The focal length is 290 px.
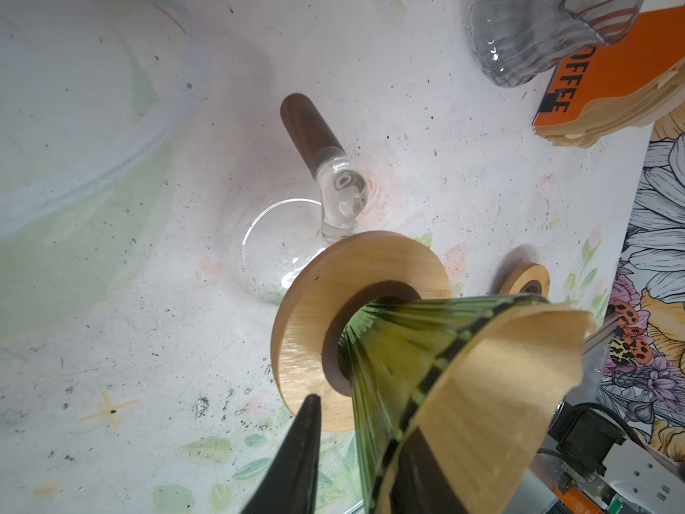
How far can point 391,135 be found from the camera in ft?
0.822

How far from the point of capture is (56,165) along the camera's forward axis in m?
0.167

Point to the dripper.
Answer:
[390,356]

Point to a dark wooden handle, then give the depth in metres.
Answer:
(305,129), 0.151 metres

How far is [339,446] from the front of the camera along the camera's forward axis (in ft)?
1.119

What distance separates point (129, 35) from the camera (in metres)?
0.162

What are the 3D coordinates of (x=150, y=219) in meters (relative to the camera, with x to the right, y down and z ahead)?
(-0.125, -0.023, 0.194)

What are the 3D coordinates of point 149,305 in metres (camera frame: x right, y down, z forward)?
(-0.134, 0.031, 0.209)

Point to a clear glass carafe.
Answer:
[274, 249]

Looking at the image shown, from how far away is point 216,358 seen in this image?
243 mm

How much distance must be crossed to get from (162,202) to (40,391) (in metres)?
0.138

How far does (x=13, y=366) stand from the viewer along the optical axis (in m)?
0.187

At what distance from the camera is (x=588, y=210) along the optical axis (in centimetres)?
43.9

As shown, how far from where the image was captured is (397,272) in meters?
0.137

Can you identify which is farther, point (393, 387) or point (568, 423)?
point (568, 423)

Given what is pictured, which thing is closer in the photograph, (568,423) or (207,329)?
(207,329)

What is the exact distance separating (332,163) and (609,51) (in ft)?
1.150

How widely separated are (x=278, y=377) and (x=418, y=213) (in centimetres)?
21.4

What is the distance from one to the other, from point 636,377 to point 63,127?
1.012m

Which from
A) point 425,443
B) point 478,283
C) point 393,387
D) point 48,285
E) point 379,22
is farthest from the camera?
point 478,283
